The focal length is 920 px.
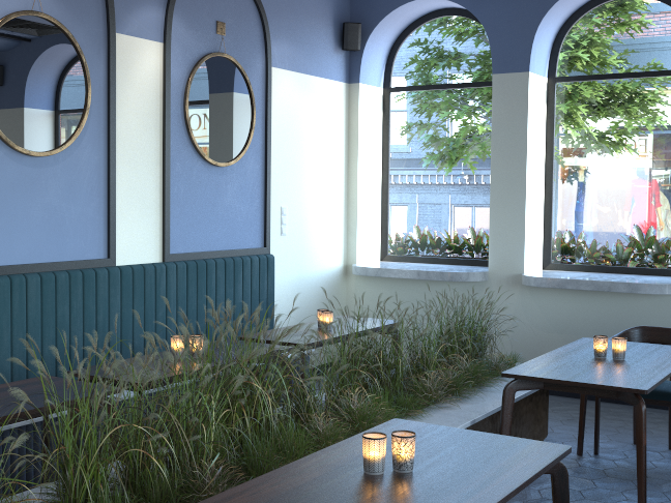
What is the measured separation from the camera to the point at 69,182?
565cm

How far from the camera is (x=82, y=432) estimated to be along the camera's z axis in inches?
117

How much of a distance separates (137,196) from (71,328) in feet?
3.47

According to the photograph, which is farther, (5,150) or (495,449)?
(5,150)

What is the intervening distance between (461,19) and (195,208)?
3366 mm

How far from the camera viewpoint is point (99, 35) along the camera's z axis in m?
5.82

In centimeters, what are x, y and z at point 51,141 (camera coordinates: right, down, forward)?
(-172, -67, 549)

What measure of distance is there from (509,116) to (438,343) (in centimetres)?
294

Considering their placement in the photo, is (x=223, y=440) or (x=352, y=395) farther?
(x=352, y=395)

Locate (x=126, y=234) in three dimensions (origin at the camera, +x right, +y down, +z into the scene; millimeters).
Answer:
(-1401, -115, 6110)

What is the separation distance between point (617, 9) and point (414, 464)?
19.3 feet

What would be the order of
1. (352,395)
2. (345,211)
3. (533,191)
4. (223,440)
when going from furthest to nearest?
(345,211), (533,191), (352,395), (223,440)

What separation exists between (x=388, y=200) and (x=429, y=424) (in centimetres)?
555

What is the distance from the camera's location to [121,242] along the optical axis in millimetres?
6069

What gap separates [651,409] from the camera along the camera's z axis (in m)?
7.26

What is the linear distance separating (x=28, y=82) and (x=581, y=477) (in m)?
3.98

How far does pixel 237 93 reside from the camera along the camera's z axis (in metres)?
7.08

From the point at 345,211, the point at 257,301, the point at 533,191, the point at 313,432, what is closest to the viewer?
the point at 313,432

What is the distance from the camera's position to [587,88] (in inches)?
313

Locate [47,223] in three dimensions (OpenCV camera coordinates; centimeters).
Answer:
(-175, -17, 551)

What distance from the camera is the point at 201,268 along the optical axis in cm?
668

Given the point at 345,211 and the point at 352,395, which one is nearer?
the point at 352,395

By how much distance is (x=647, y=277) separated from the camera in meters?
7.50
